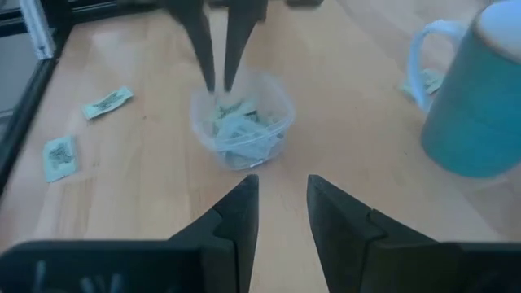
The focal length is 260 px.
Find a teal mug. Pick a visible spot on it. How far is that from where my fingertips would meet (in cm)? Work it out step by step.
Where the fingertips would meet: at (285, 191), depth ≈ 10.9 cm
Teal mug: at (470, 131), depth ≈ 20.2 cm
Ahead = object depth − fingertip depth = 20.2 − 10.9 = 9.3 cm
Right of the fingertips ≈ 15.3 cm
Down from the fingertips ≈ -3.0 cm
Straight-line distance = √(ahead² + right² + down²) = √(9.3² + 15.3² + (-3.0)²) = 18.2 cm
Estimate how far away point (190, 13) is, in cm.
20.1
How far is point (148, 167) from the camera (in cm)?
27.0
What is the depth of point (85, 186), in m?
0.261
